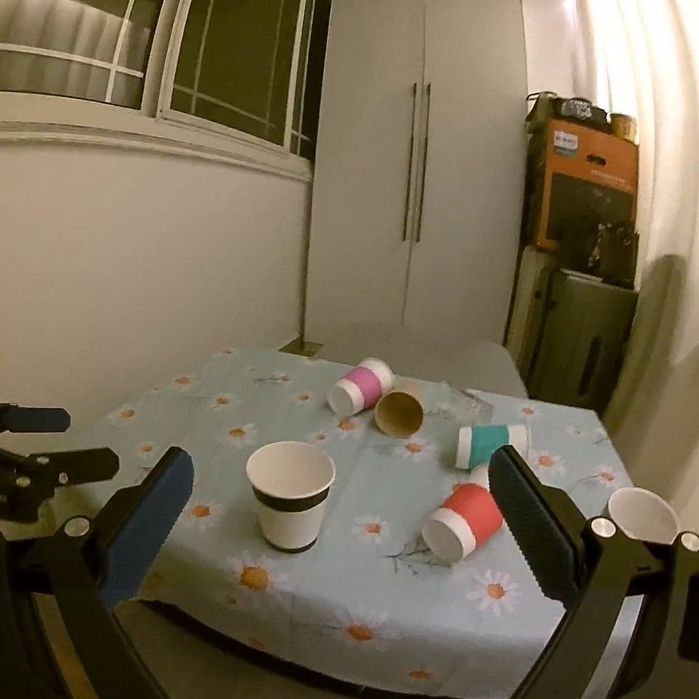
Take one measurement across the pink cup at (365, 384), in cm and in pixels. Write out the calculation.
True size ≈ 11.0 cm
Edges: (333, 410), (388, 367)
Size in the image = √((388 − 333)² + (410 − 367)²) = 70 px
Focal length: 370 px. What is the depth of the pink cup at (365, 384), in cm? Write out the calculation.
Distance = focal length × true size ÷ size in the image = 370 × 11.0 ÷ 70 = 58.1 cm
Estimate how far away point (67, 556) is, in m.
0.05
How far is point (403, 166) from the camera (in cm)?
152.2
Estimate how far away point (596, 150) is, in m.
0.98
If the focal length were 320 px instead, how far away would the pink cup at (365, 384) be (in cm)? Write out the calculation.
Distance = focal length × true size ÷ size in the image = 320 × 11.0 ÷ 70 = 50.3 cm
